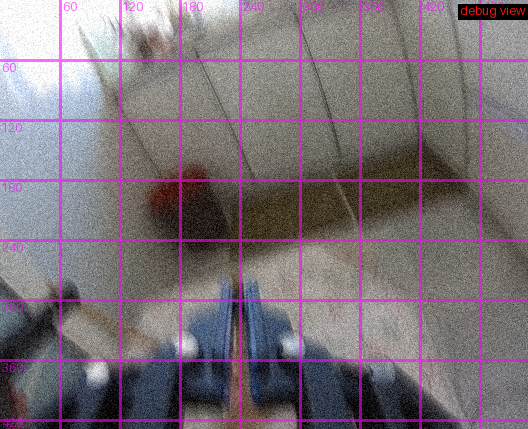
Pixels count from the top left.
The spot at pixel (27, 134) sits 56.4 centimeters from the camera.
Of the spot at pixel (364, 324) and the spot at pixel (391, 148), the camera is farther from the spot at pixel (391, 148).
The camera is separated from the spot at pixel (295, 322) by 50.1 centimeters.
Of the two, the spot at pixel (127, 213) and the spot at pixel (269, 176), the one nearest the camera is the spot at pixel (127, 213).
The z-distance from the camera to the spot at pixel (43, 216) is 58.5 centimeters.
